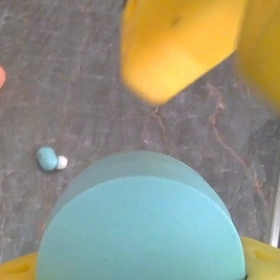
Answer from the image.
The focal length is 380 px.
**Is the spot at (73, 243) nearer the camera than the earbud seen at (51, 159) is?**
Yes

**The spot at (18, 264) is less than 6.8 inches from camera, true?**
Yes

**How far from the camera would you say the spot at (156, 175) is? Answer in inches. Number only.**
2.7

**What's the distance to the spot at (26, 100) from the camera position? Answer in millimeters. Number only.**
360

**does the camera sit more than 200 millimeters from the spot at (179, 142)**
Yes

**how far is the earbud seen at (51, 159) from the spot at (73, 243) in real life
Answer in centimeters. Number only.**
26.8

